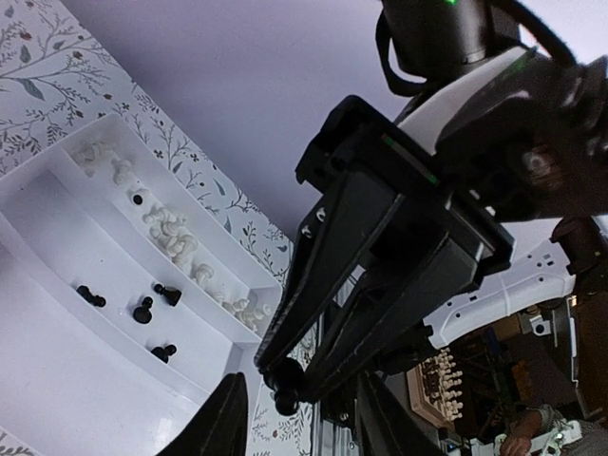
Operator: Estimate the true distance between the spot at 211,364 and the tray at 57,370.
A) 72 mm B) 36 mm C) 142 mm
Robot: C)
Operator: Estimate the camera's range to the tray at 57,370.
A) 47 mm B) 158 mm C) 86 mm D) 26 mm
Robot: B)
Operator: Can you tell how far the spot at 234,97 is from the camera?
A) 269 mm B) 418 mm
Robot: B)
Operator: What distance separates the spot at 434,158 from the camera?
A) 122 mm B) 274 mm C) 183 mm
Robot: A)
